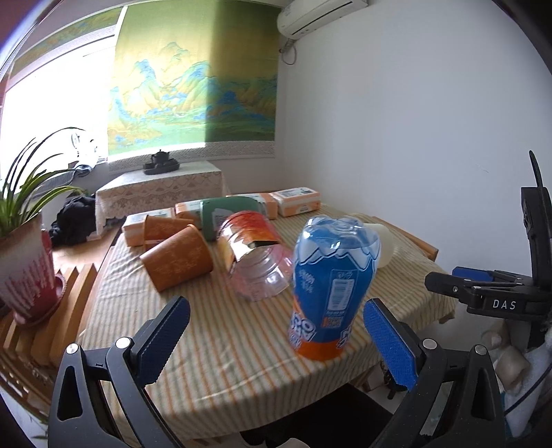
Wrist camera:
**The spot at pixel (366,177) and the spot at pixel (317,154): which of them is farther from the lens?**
the spot at pixel (317,154)

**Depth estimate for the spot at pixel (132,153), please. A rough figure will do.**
approx. 1302 mm

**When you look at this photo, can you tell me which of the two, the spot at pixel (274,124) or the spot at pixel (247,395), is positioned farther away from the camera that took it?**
the spot at pixel (274,124)

